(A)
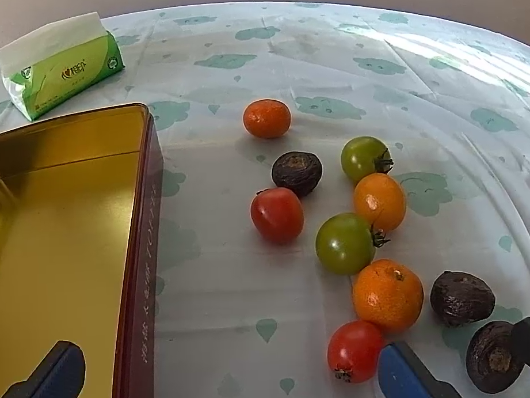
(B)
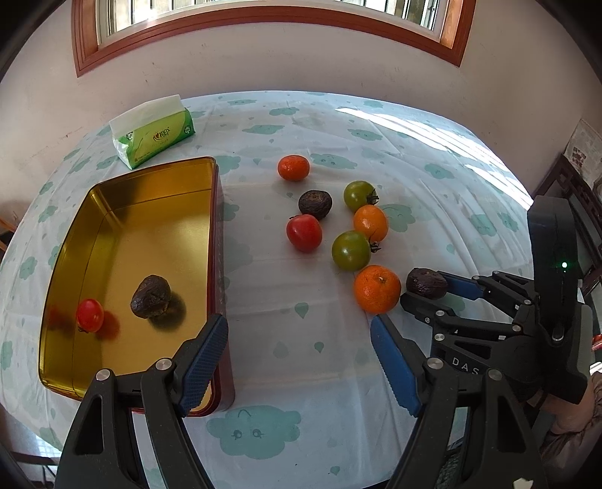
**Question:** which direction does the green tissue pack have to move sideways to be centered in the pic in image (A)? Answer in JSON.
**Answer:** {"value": "right"}

